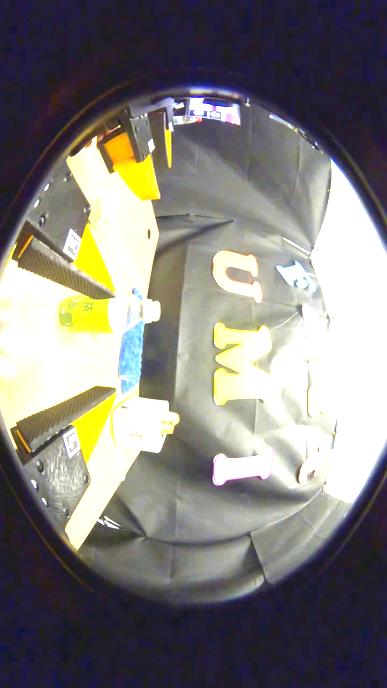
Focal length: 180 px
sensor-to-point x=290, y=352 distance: 0.738 metres.
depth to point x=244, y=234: 0.914 metres.
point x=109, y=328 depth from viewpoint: 0.203 metres.
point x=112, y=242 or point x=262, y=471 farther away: Point x=262, y=471.
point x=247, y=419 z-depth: 0.640 metres.
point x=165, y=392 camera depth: 0.669 metres.
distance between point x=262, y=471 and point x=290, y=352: 0.603 metres.
